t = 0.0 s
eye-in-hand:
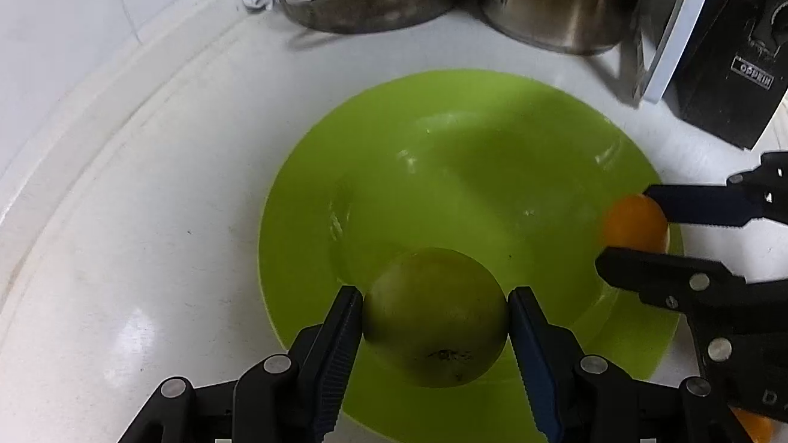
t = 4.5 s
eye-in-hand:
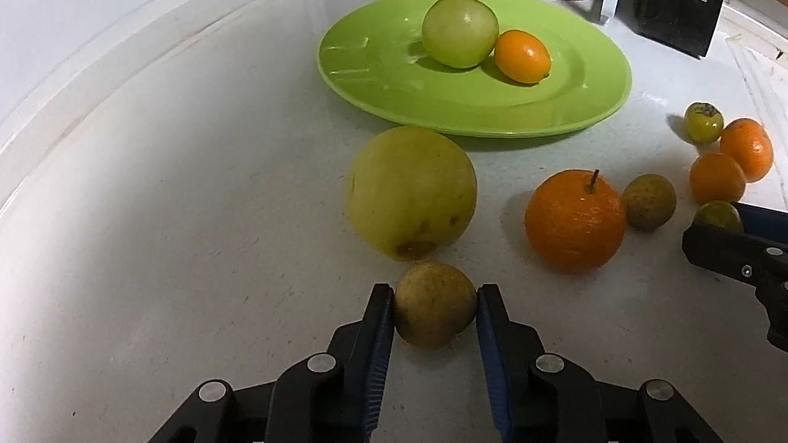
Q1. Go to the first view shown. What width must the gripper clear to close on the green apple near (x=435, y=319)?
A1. roughly 0.044m

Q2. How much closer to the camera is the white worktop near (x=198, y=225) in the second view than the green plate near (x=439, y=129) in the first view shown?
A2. 0.065m

